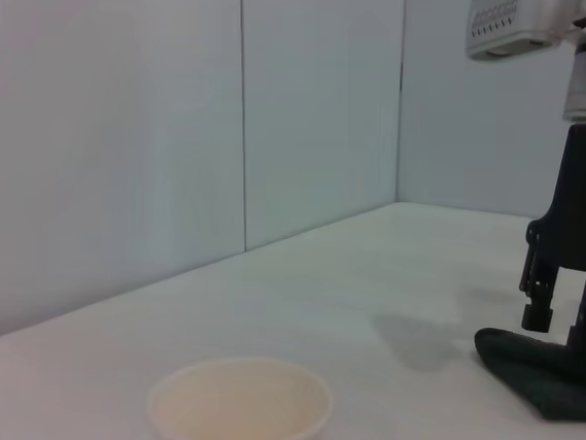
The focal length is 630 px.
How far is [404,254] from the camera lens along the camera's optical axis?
29.52 inches

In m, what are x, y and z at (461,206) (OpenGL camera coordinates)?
(0.267, 0.021, -0.995)

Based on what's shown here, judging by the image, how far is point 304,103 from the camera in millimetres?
805

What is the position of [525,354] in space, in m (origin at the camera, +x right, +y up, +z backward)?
(0.161, -0.094, -0.439)

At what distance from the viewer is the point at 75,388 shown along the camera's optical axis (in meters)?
0.427

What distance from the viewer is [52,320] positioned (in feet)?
1.776

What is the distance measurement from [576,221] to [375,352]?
175 millimetres

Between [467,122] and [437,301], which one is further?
[467,122]

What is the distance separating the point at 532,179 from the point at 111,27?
637 millimetres

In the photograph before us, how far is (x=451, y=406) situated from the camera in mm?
407

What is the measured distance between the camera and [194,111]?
0.653 meters

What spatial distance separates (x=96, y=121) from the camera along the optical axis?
56.2 cm

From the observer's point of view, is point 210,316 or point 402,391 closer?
point 402,391

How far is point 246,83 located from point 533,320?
41.6 cm

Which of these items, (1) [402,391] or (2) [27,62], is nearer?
(1) [402,391]

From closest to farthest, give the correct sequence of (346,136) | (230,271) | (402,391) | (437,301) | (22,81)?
(402,391) → (22,81) → (437,301) → (230,271) → (346,136)

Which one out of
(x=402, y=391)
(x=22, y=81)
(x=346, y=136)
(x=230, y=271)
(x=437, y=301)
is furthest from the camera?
(x=346, y=136)

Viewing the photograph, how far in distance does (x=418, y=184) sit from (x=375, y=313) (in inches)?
19.93

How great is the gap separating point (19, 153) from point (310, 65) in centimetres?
40.8

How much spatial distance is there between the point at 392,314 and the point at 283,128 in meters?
0.311

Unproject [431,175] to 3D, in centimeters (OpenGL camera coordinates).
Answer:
(22.3, 7.2, -101.5)

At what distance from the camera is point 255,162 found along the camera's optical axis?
744 mm

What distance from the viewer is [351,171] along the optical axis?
92.6 centimetres
